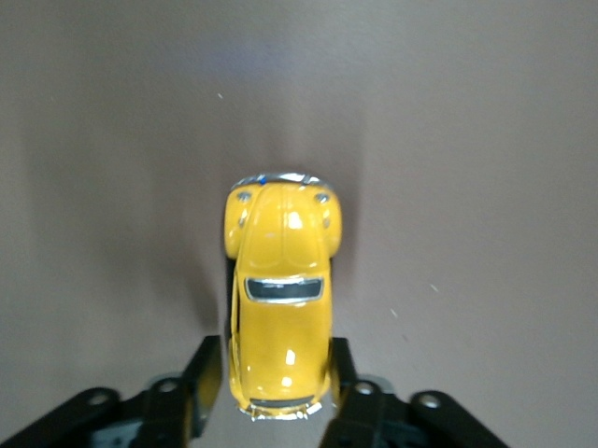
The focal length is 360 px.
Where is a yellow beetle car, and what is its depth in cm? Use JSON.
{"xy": [283, 226], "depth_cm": 13.1}
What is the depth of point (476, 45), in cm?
15.0
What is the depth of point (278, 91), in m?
0.146
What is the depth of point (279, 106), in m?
0.147
